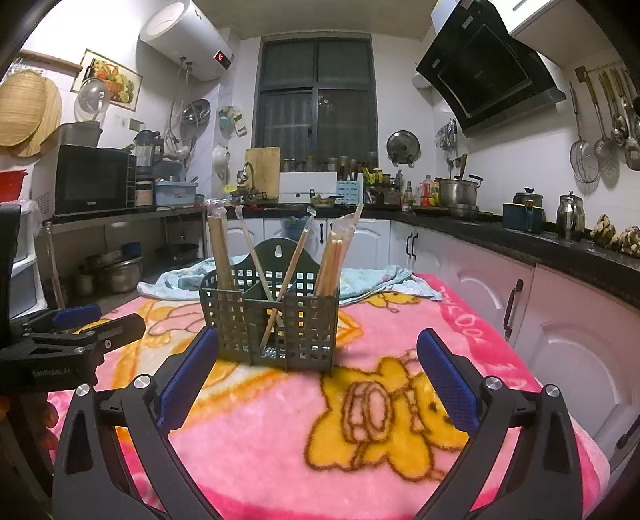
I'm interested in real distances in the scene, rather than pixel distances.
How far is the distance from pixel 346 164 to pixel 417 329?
1873mm

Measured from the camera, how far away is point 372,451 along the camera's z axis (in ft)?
0.563

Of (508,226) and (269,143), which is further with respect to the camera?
(269,143)

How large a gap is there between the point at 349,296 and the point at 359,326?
12.1 cm

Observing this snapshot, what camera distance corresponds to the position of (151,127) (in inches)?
48.38

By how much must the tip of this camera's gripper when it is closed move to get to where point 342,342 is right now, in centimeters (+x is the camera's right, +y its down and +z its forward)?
(3.7, 8.7, 23.7)

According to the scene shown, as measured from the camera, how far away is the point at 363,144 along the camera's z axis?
1998 millimetres

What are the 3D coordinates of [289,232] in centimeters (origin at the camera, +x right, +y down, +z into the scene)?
(-17.0, -18.2, 145.8)

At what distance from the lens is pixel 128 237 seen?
47.23 inches

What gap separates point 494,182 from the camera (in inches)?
43.19

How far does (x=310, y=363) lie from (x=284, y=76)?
2627 millimetres

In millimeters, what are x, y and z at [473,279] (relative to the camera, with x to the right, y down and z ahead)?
(427, 45, 577)

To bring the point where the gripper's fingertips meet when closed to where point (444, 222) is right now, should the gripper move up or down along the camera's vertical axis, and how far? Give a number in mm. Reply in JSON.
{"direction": "up", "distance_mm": 171}

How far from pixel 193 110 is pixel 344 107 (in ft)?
4.412

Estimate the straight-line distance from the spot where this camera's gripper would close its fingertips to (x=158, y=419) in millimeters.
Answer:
92

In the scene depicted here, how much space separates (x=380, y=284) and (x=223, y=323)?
15.97 inches

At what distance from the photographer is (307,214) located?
5.039 ft

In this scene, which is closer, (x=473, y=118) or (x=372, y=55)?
(x=473, y=118)

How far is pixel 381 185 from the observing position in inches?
74.84

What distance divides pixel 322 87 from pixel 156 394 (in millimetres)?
2559

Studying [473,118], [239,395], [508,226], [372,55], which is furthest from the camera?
[372,55]

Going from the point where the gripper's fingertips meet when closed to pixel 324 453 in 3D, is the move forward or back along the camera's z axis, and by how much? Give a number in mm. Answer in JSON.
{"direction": "forward", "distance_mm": 43}

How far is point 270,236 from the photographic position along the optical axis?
1578 mm

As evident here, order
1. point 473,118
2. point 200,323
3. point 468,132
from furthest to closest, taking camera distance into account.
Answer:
point 468,132 → point 473,118 → point 200,323

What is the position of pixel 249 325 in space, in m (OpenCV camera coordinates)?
(-0.086, 0.079, 0.291)

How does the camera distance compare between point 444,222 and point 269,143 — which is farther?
point 269,143

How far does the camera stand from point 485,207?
4.012 feet
